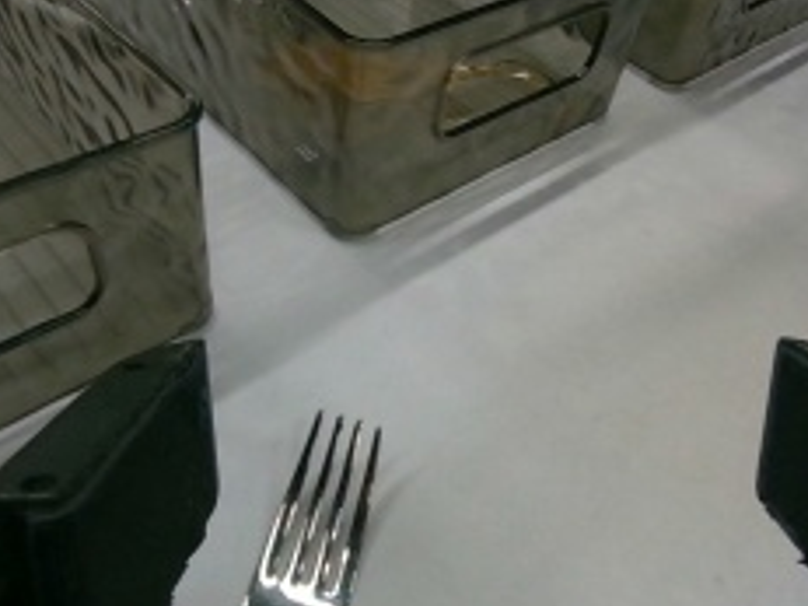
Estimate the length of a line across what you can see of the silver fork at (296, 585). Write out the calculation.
Real size ≈ 2.4 cm
Edge pixels: (255, 572), (348, 603)
Size in pixels = √((348 - 255)² + (603 - 572)²) = 98 px
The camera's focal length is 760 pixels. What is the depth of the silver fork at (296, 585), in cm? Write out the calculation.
Depth = focal length × real size / size in pixels = 760 × 2.4 / 98 = 18.6 cm
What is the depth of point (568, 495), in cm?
21.3
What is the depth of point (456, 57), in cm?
23.1
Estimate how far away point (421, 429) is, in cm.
22.0
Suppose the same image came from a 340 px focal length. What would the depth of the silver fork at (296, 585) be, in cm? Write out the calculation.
Depth = focal length × real size / size in pixels = 340 × 2.4 / 98 = 8.3 cm
